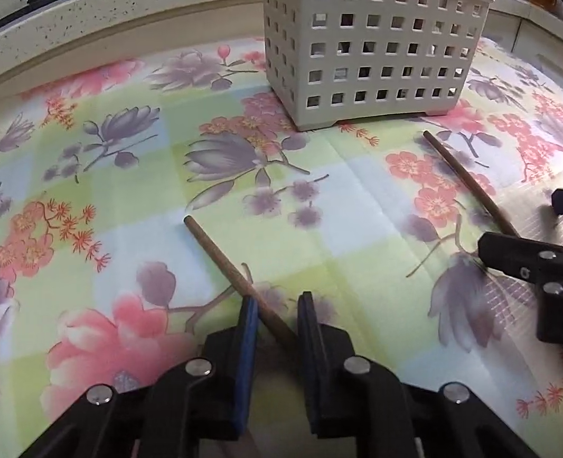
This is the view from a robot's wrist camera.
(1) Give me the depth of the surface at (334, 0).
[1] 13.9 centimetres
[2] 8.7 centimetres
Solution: [1]
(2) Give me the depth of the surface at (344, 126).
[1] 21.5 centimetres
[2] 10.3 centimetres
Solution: [1]
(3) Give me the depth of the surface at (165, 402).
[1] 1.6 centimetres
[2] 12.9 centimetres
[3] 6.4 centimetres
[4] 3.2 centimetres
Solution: [3]
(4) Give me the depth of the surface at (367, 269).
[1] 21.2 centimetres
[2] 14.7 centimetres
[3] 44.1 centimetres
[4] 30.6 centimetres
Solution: [2]
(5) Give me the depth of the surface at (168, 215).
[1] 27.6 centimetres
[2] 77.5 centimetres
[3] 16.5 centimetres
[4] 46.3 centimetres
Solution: [3]
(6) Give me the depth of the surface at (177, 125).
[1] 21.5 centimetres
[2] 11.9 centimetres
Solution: [1]
